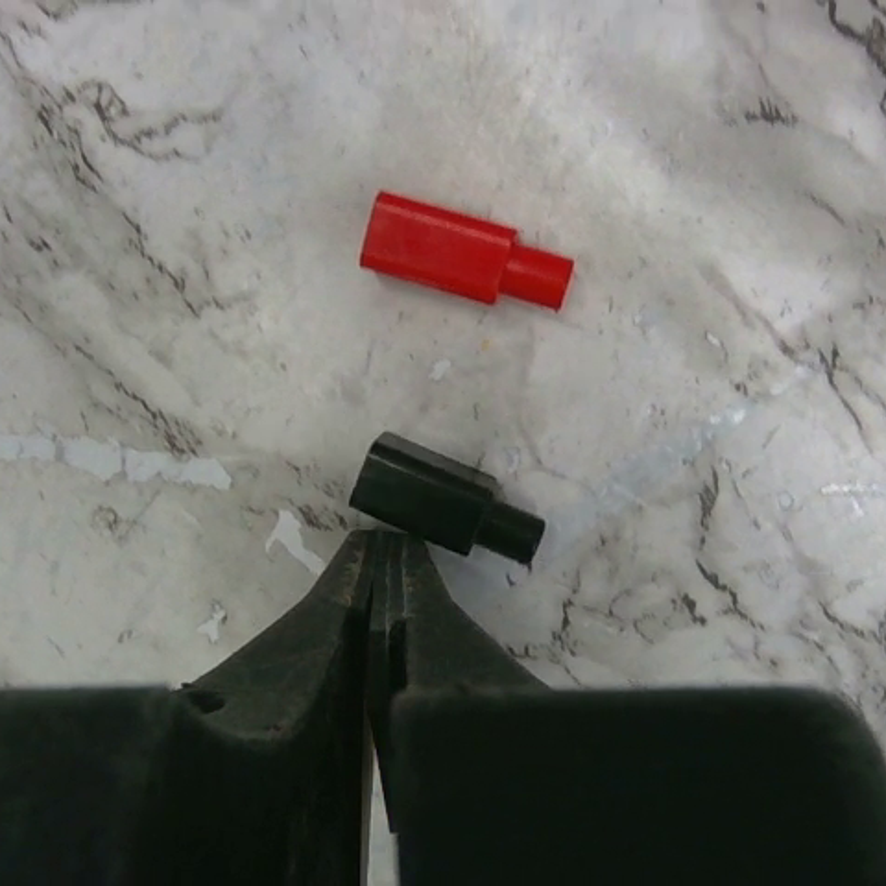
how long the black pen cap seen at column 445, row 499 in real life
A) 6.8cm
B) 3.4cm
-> B
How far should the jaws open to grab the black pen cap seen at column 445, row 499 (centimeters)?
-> 1.5cm
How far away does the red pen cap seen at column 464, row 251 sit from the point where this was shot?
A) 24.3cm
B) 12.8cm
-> B
